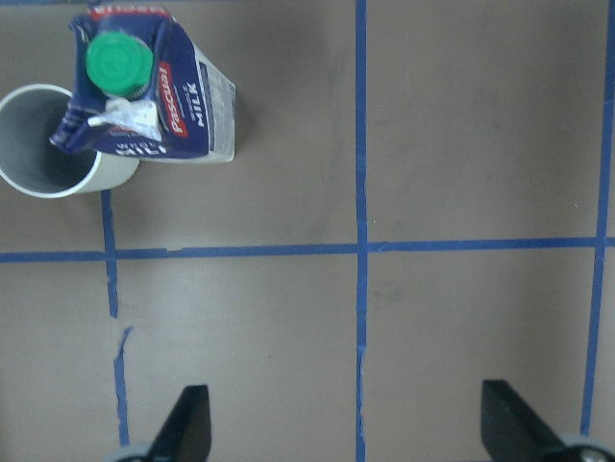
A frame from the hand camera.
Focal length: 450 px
[INFO] distance camera to the spot at [48, 195]: 329 millimeters
[INFO] range the spot at [560, 137] to the spot at [112, 220]: 438 millimeters
[INFO] estimated depth of the spot at [339, 230]: 436 millimeters
[INFO] the spot at [560, 137] camera depth: 427 millimeters
[INFO] measured distance the spot at [339, 230] to the spot at [486, 393]: 300 millimeters
